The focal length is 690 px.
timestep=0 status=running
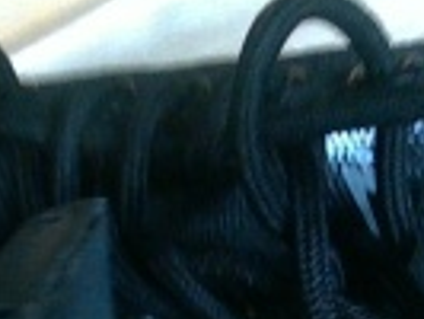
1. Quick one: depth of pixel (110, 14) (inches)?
8.2
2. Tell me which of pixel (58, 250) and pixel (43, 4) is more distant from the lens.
pixel (43, 4)
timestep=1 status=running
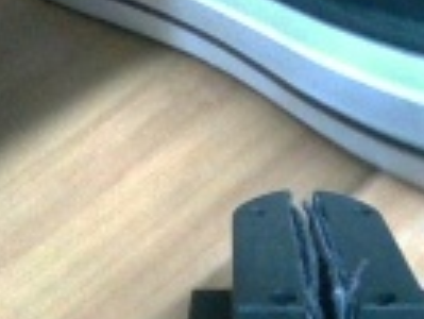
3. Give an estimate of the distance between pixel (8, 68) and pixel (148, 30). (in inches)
1.6
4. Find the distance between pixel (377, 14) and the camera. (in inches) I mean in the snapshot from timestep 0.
8.4
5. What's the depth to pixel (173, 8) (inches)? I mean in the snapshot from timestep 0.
8.2
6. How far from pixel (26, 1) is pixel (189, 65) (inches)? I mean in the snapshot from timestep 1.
2.3
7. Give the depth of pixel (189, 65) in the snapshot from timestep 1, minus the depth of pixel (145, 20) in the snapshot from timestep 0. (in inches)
-1.6
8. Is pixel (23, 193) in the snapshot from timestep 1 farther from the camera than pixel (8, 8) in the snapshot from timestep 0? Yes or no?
No
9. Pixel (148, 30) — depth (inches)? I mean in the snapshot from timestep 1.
6.5
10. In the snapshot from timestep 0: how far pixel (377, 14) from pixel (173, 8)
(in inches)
2.4
